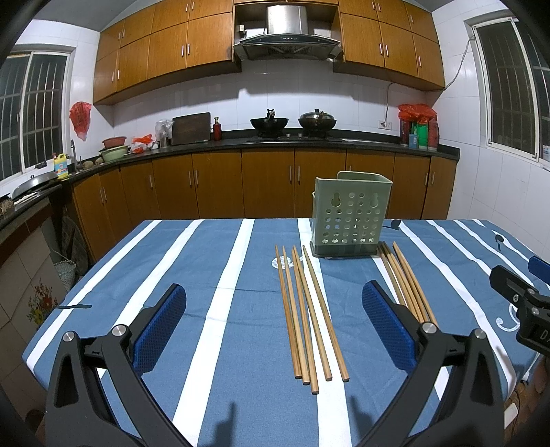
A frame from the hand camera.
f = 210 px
Report the depth value at pixel (254,360). Answer: approximately 19.2 centimeters
Which has the larger distance to the camera, pixel (327,152) or pixel (129,339)? Answer: pixel (327,152)
I'm trying to figure out if pixel (345,315) or pixel (117,126) is closer to the camera. Which? Answer: pixel (345,315)
What depth does the camera see pixel (418,299) at? Answer: approximately 24.8 centimeters
Where along the depth axis is pixel (372,242), counting from the camera? Answer: approximately 36.6 centimeters
distance pixel (345,315) and pixel (117,126) Answer: approximately 283.8 centimeters
Calculate the distance from pixel (254,360) to pixel (129,339). Answer: approximately 17.0 centimeters
Find the real distance, not the image one, between pixel (327,152) and pixel (372,242). Answer: approximately 120.8 centimeters
